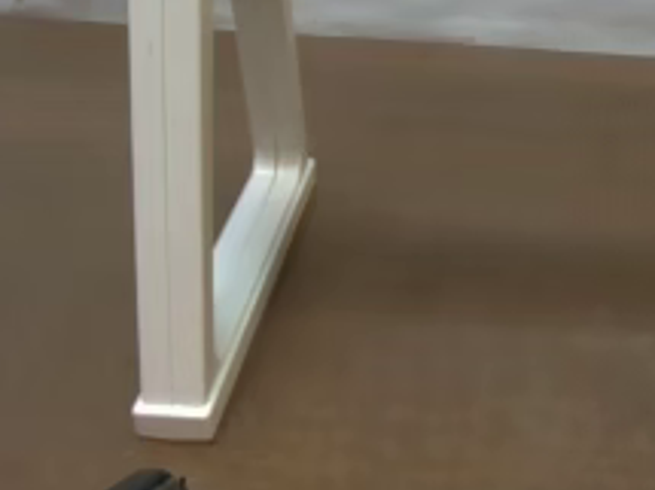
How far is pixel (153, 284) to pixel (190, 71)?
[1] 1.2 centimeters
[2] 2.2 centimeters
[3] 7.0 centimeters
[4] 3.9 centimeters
[3]
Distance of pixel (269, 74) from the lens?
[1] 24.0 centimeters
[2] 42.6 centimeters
[2]
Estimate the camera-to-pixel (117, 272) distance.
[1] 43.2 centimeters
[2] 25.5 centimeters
[1]
